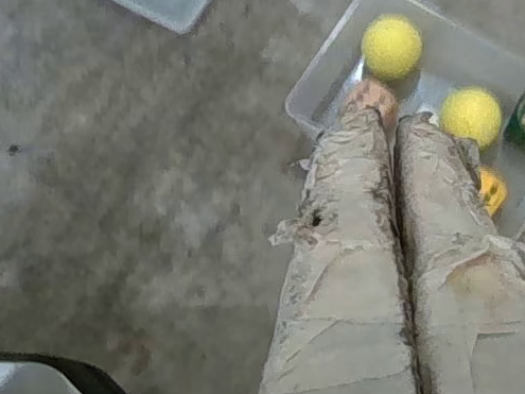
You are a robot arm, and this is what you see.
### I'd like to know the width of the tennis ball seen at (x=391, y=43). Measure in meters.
About 0.062 meters, judging by the image.

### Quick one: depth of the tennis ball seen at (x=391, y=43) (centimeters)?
Looks like 70.3 centimeters.

